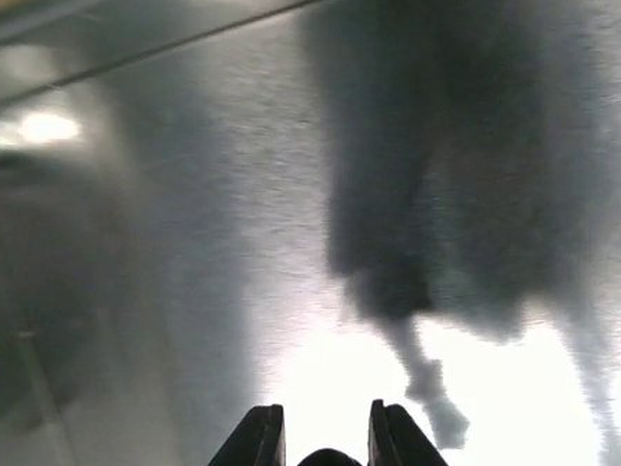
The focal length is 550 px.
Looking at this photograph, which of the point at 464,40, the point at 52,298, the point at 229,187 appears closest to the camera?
the point at 464,40

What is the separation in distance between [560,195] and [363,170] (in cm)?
3.8

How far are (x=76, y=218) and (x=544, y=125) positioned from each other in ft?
0.36

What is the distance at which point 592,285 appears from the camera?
106 mm

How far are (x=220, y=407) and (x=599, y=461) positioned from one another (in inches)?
3.41

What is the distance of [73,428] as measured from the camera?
151 millimetres

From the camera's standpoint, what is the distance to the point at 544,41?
99mm

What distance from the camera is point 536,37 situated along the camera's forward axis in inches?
3.91

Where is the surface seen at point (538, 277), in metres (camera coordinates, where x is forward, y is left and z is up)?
(0.108, -0.046, -0.009)

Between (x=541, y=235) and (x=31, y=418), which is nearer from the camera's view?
(x=541, y=235)

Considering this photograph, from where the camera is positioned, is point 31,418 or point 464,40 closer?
point 464,40

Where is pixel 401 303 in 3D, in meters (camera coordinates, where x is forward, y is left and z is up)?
(0.117, -0.020, -0.015)

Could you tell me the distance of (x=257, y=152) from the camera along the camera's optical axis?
11.9 centimetres

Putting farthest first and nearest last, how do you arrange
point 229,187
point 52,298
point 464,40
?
1. point 52,298
2. point 229,187
3. point 464,40

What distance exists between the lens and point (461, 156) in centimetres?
10.7

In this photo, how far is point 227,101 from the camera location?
11.9 cm

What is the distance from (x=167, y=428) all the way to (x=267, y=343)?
0.130 ft

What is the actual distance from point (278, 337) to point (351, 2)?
7.4 cm

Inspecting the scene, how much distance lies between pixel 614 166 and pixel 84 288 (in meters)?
0.12

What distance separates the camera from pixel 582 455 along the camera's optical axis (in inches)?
4.46

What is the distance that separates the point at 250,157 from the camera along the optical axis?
0.12 metres

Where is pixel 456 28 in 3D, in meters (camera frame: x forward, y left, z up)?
(0.103, -0.027, 0.038)

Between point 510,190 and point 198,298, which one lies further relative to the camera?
point 198,298
